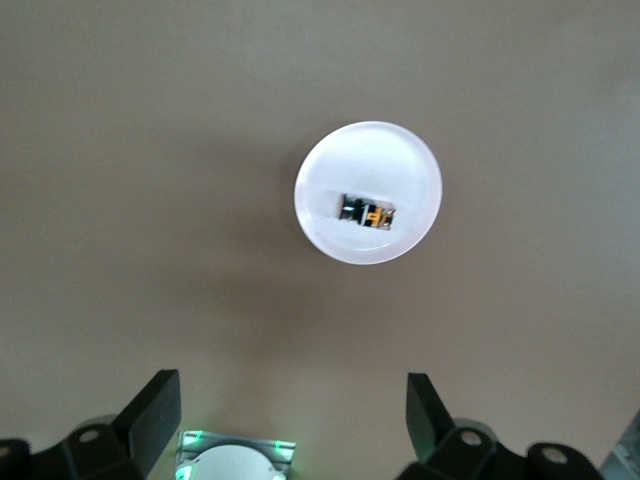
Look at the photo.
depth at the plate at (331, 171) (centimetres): 48.4
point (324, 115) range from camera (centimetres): 46.7
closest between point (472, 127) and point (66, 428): point (472, 127)
